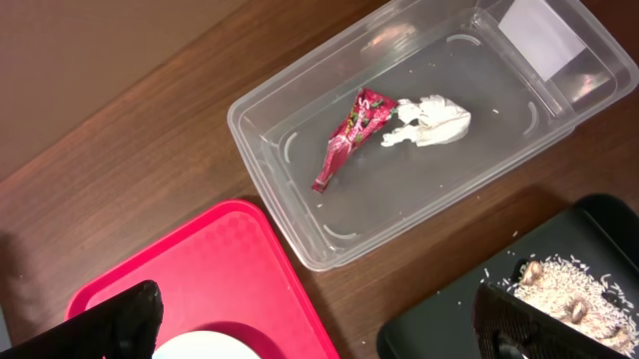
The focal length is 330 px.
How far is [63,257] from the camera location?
44.3cm

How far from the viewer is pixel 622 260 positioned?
1.048ft

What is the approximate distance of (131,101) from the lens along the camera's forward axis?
471 mm

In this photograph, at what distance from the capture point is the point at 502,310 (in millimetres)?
80

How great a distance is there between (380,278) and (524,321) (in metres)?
0.301

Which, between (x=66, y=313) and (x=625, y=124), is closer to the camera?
(x=625, y=124)

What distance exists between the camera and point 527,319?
0.071 metres

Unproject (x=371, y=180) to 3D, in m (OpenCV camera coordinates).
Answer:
(0.064, 0.003, 0.378)

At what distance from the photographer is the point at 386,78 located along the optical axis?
1.305ft

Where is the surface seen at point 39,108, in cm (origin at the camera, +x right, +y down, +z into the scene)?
(-36.9, -9.4, 42.7)

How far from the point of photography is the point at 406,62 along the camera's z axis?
1.300 ft

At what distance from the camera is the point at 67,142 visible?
1.574ft

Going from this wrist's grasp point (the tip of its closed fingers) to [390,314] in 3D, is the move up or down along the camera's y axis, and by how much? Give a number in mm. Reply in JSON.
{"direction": "down", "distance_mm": 114}

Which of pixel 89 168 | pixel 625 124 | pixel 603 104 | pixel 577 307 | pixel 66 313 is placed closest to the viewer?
pixel 603 104

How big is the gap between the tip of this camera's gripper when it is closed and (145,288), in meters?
0.047

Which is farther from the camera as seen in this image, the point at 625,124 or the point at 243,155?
the point at 625,124

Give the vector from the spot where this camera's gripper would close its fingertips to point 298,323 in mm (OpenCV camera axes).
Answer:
(-21, 130, 272)

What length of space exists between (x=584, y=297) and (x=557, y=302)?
0.025 m

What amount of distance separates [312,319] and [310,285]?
3.6 centimetres

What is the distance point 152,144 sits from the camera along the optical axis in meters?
0.450

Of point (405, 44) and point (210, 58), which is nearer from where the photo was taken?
point (405, 44)

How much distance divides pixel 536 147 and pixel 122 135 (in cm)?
51.4

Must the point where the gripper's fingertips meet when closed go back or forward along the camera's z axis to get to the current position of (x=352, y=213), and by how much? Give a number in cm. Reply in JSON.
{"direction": "forward", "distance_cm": 28.1}

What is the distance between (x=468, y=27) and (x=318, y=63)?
0.203m

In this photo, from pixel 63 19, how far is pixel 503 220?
0.530 metres

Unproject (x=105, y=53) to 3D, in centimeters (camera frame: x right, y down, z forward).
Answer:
(-27.1, -16.1, 41.1)

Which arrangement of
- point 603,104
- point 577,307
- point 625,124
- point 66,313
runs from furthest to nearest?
1. point 66,313
2. point 625,124
3. point 577,307
4. point 603,104
